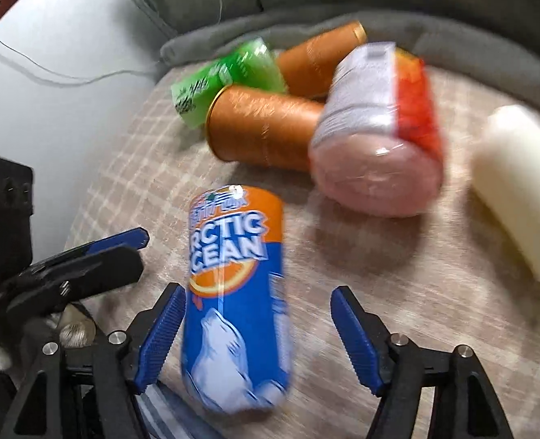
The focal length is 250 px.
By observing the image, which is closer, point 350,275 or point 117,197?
point 350,275

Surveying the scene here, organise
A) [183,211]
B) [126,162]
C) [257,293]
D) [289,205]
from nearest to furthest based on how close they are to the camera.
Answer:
1. [257,293]
2. [289,205]
3. [183,211]
4. [126,162]

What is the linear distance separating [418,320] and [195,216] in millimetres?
152

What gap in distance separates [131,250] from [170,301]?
0.030m

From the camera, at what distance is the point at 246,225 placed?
136 mm

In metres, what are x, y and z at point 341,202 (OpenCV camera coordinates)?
(0.048, -0.011, 0.162)

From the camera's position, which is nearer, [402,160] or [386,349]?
[386,349]

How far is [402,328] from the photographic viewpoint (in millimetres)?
127

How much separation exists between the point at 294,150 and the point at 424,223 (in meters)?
0.103

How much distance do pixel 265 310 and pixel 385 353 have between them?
67 mm

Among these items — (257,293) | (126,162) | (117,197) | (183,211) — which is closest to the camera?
(257,293)

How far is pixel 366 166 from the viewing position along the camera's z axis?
122 mm

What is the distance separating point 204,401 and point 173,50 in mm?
518

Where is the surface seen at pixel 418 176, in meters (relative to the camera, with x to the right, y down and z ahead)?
(0.074, -0.022, 0.108)

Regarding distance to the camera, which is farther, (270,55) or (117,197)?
(117,197)

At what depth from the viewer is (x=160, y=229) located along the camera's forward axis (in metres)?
0.237

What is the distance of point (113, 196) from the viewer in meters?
0.304

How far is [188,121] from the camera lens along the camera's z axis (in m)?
0.249

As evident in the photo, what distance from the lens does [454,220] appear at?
13.9 cm

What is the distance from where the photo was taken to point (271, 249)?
0.450 feet

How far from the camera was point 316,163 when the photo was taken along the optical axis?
0.137 m

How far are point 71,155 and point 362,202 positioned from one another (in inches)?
19.87

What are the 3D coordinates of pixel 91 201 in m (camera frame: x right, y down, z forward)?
(-0.289, -0.031, 0.331)
